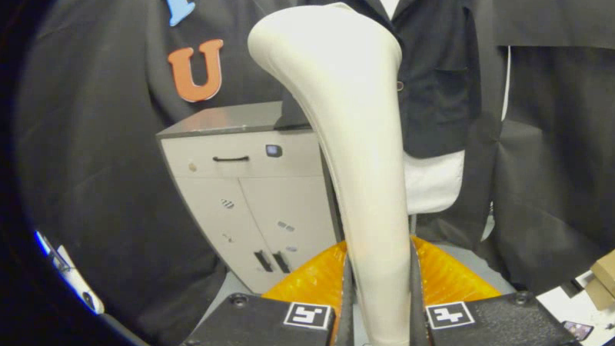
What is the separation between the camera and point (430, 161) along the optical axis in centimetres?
51.2

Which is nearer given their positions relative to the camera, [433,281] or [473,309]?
[473,309]

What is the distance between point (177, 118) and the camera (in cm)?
102.6

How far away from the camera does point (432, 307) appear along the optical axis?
68 millimetres

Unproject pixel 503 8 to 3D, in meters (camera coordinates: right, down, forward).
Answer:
(0.711, -0.744, 0.515)

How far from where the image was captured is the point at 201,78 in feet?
3.05

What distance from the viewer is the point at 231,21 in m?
0.80

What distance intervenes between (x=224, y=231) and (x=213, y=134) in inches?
15.17

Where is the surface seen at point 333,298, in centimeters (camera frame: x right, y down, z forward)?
(0.6, 5.9, 8.9)

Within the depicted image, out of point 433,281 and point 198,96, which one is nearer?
point 433,281

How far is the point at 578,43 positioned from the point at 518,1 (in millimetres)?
337

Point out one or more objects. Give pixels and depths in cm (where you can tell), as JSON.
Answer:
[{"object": "dark jacket", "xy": [436, 69], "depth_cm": 43.3}, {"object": "white shirt", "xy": [434, 180], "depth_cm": 52.4}, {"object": "garment steamer", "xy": [347, 152]}]

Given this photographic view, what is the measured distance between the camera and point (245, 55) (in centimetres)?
87.6

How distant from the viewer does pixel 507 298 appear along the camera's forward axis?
0.177 feet

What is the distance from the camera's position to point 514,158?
819 millimetres

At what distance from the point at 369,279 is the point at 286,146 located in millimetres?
502

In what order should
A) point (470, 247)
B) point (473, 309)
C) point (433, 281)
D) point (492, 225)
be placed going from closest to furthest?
point (473, 309), point (433, 281), point (492, 225), point (470, 247)

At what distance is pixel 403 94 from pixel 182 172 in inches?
25.67
